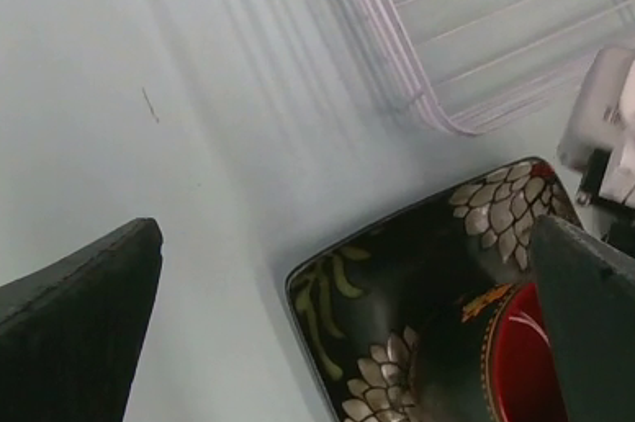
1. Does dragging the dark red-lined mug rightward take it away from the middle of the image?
yes
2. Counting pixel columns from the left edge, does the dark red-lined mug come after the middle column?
yes
